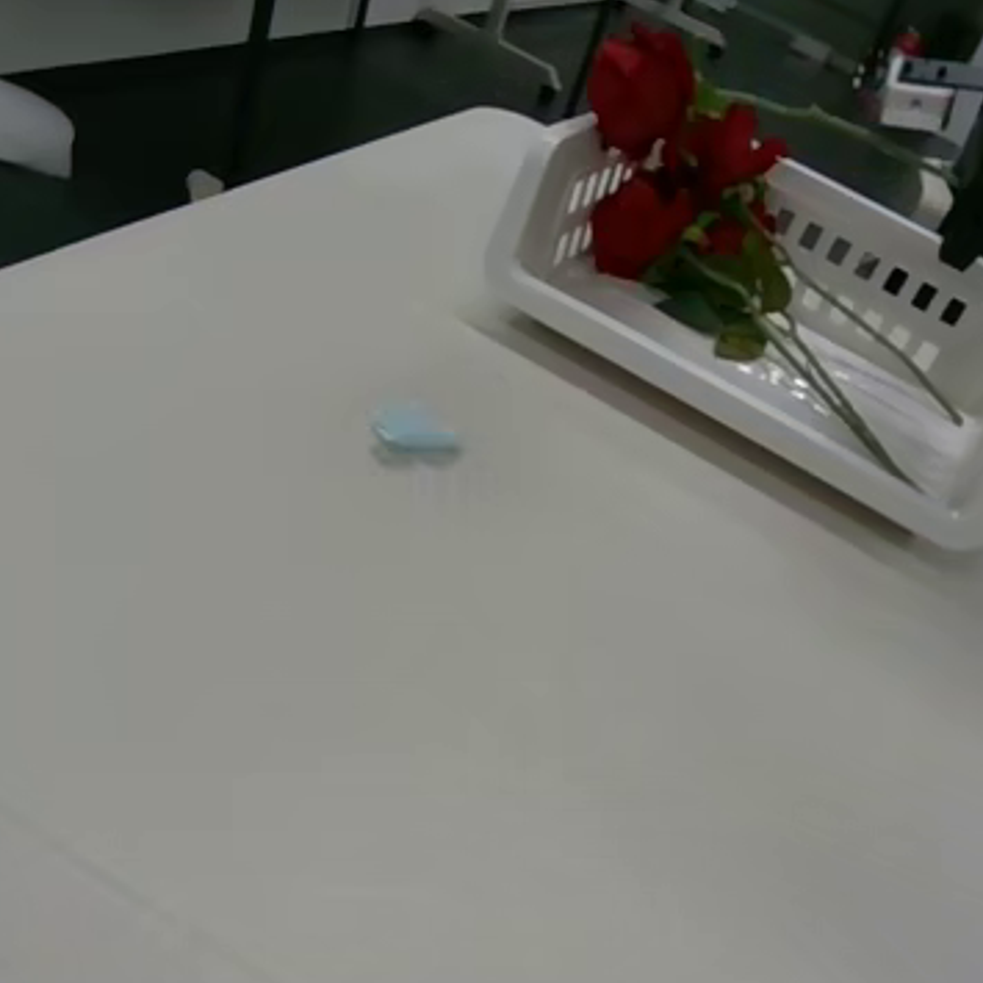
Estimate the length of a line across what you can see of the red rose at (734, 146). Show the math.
Real size ≈ 4.9 cm
Endpoints: (722, 117), (749, 181)
Size in pixels = √((749 - 722)² + (181 - 117)²) = 69 px
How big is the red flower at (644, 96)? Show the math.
Real size ≈ 7.8 cm
Endpoints: (616, 39), (667, 140)
Size in pixels = √((667 - 616)² + (140 - 39)²) = 113 px
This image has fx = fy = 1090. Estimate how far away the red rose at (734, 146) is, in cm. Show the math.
Distance from the camera = focal length × real size / size in pixels = 1090 × 4.9 / 69 = 77.4 cm
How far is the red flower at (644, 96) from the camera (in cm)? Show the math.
Distance from the camera = focal length × real size / size in pixels = 1090 × 7.8 / 113 = 75.2 cm
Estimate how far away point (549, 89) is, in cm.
364.7
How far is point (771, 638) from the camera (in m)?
0.554
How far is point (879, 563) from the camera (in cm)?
64.4
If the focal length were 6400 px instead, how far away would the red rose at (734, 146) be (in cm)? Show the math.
Distance from the camera = focal length × real size / size in pixels = 6400 × 4.9 / 69 = 454.5 cm
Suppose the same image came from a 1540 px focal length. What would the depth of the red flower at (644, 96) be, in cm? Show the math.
Distance from the camera = focal length × real size / size in pixels = 1540 × 7.8 / 113 = 106.3 cm
